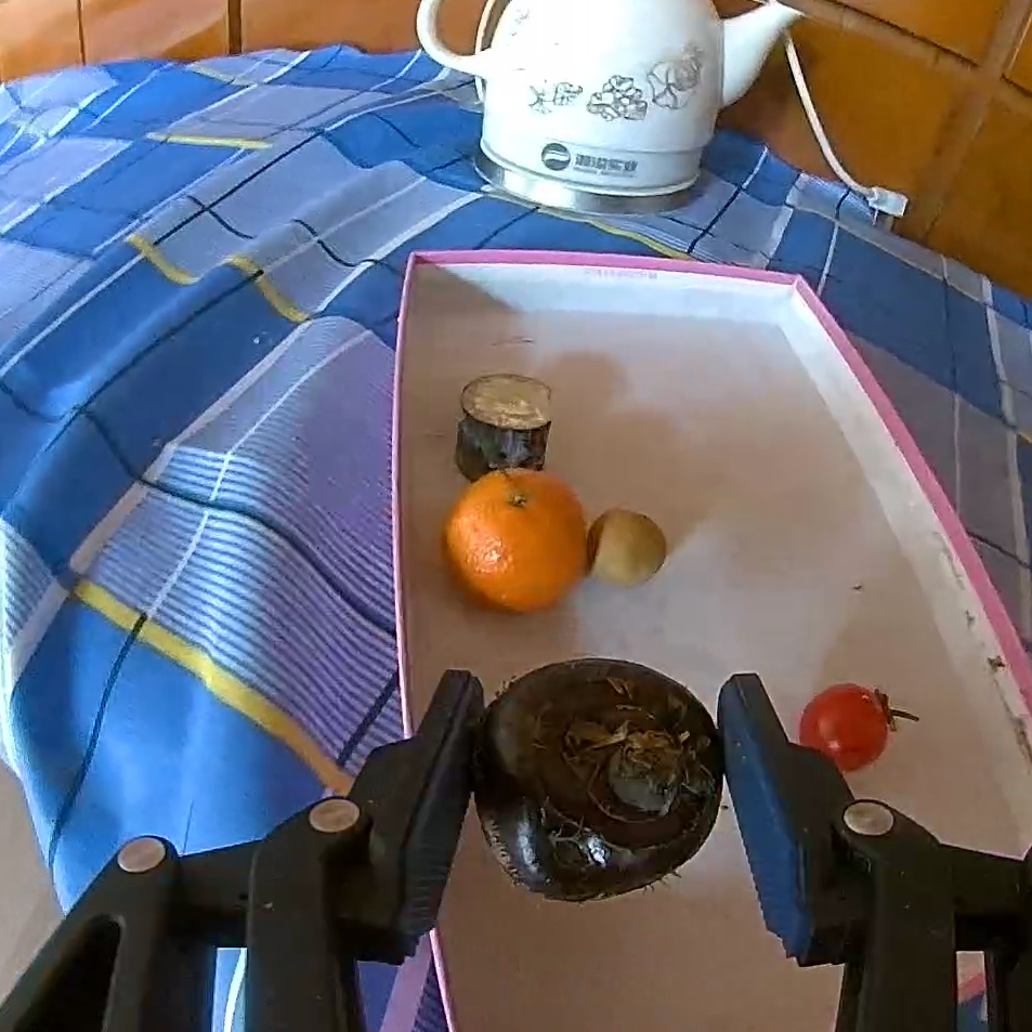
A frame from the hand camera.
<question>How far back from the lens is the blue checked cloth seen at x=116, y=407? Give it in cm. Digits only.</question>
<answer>19.6</answer>
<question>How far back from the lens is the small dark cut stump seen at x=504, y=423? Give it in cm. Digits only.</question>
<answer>20.9</answer>
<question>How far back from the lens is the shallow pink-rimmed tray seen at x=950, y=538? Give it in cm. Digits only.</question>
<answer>21.6</answer>
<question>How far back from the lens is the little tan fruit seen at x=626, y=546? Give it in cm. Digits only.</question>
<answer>19.4</answer>
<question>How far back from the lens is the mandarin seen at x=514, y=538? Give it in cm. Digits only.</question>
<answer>17.5</answer>
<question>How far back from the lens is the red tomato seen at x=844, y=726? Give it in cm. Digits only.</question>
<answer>16.6</answer>
